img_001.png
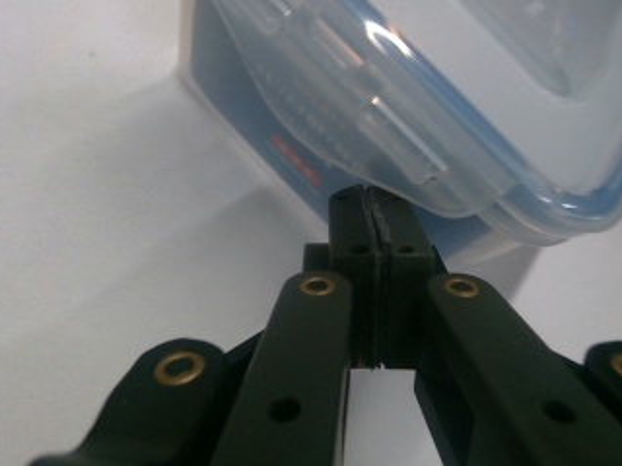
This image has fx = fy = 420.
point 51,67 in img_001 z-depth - 13.0 centimetres
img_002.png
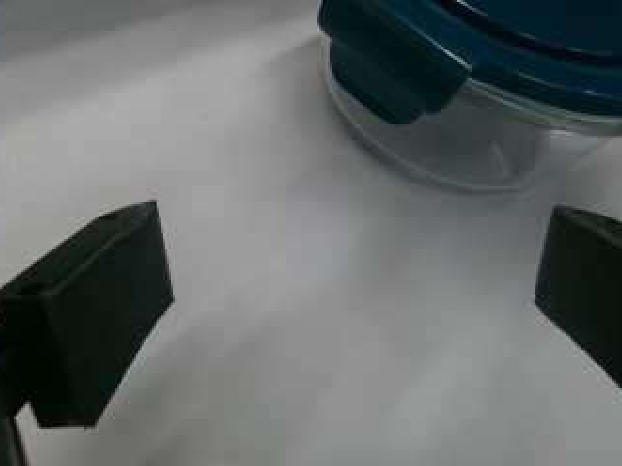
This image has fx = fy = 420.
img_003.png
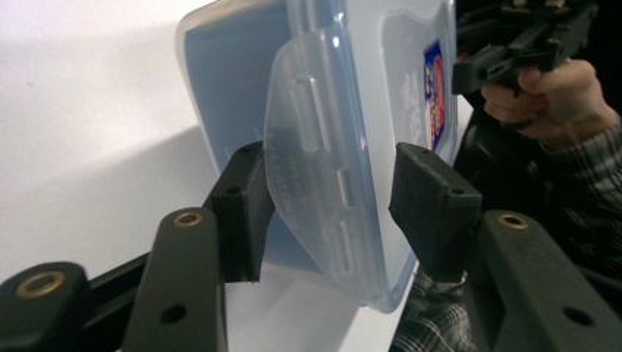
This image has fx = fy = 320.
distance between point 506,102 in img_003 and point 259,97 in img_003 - 25.4 centimetres
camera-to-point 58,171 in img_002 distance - 14.5 centimetres
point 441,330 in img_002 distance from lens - 14.1 centimetres
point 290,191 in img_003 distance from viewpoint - 12.0 centimetres
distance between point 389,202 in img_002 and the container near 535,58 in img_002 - 7.0 centimetres
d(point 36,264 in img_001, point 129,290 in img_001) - 2.2 centimetres
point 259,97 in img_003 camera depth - 11.6 centimetres
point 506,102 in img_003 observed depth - 27.9 centimetres
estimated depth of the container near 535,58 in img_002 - 11.7 centimetres
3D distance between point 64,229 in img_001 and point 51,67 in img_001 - 5.4 centimetres
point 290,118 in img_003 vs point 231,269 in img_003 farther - point 290,118 in img_003
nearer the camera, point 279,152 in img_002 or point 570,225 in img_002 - point 570,225 in img_002
